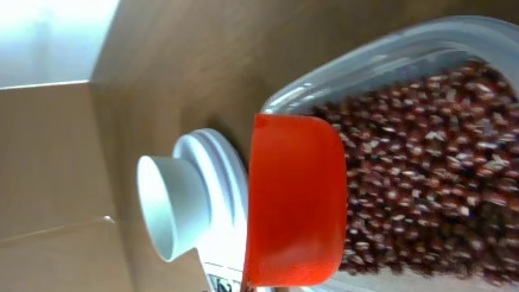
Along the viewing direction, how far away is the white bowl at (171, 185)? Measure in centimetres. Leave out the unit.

38.4

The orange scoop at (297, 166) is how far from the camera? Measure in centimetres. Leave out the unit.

12.1

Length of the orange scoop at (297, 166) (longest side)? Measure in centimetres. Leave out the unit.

5.6

